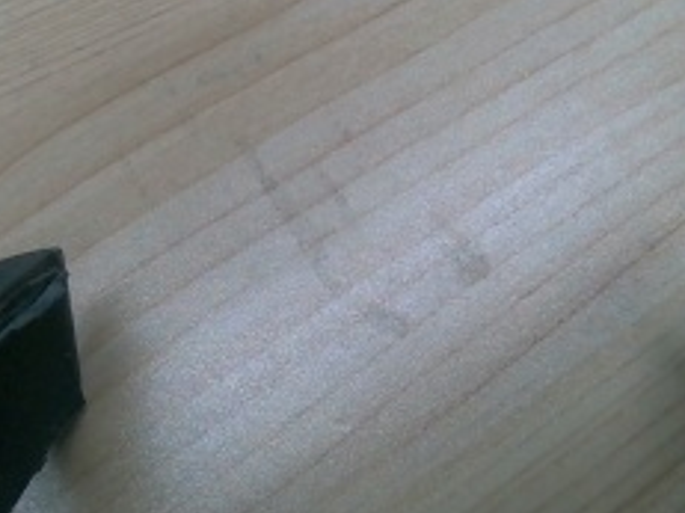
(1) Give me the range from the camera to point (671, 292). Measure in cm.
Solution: 10.6 centimetres.
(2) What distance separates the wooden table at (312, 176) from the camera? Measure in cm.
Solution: 11.1 centimetres.
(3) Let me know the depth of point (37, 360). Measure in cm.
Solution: 7.5 centimetres.
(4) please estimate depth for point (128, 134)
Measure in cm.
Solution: 11.3 centimetres.
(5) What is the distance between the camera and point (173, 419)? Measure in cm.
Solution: 9.7 centimetres.
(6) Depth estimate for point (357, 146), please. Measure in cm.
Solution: 11.3 centimetres.
